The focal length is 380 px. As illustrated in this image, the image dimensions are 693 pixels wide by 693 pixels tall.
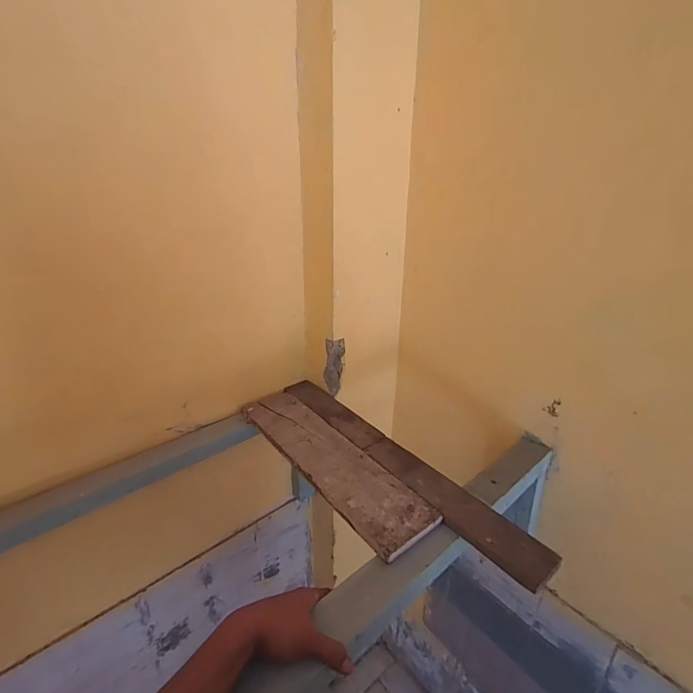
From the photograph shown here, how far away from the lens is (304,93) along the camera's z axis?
767 millimetres

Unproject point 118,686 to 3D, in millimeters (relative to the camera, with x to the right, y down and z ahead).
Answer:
(-510, 760, 871)

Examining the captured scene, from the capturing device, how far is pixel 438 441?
1.007 m

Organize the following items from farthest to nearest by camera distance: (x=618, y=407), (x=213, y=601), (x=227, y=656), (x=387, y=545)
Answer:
1. (x=213, y=601)
2. (x=618, y=407)
3. (x=387, y=545)
4. (x=227, y=656)

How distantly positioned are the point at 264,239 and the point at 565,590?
3.386 ft

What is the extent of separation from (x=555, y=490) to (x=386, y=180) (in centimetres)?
78.4

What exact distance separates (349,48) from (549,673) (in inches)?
56.80

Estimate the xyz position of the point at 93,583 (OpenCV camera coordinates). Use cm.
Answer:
(-58.7, 54.7, 89.4)

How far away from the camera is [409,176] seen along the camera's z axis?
0.898 metres

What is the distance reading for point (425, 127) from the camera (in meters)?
0.833

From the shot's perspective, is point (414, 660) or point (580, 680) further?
point (414, 660)

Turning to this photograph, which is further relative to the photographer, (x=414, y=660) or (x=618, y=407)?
(x=414, y=660)

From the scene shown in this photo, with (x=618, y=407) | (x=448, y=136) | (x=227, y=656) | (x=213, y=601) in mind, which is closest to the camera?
(x=227, y=656)

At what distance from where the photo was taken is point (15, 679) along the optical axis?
73.6 centimetres

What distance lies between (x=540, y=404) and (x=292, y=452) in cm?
52.0

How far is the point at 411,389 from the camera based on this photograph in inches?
41.23

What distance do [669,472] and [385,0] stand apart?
104.2cm

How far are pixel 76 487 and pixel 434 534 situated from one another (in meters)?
0.625

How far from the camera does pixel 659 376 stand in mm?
669

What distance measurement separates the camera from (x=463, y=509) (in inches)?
24.63

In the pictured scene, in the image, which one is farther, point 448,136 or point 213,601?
point 213,601

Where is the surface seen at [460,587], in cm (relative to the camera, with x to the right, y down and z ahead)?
(31.9, 66.9, 108.0)

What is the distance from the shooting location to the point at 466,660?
45.41 inches
